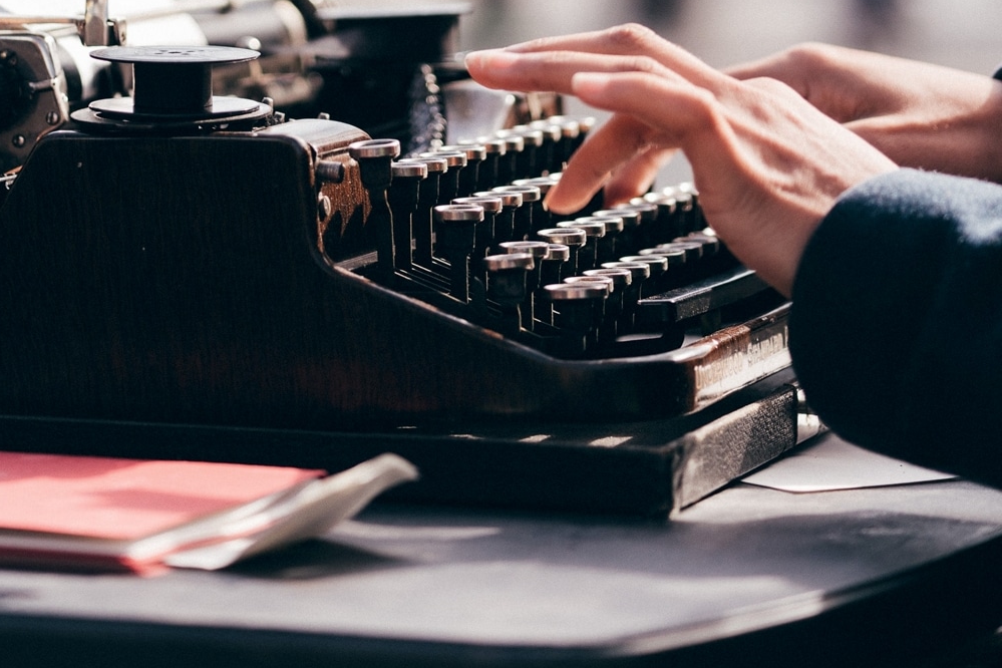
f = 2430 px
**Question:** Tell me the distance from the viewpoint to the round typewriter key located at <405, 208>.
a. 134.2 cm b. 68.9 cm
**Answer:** b

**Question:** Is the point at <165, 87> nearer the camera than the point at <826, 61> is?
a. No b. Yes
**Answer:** b

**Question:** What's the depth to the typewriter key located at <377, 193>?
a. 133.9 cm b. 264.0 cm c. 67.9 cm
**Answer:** c

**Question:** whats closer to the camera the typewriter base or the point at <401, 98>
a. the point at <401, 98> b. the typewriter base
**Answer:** b

